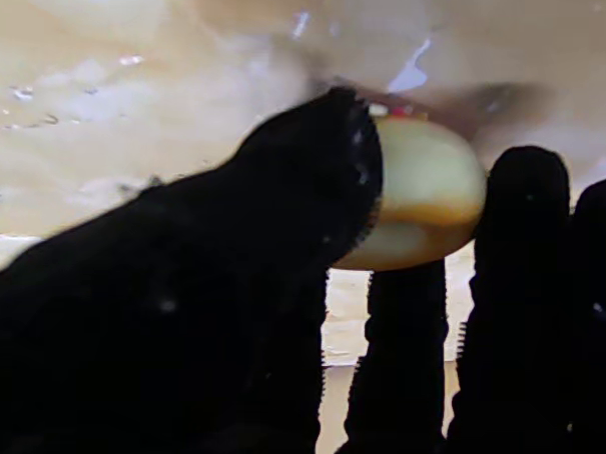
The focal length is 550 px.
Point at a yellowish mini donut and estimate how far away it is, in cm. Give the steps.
Pixel: (433, 172)
Endpoints: (399, 268), (441, 126)
Apparent size = √((441 - 399)² + (268 - 126)²) = 148 px
True size ≈ 3.0 cm
Distance = focal length × true size / apparent size = 550 × 3.0 / 148 = 11.1 cm
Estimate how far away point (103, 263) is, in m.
0.058
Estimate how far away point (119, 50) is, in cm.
8.9
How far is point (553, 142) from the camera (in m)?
0.119
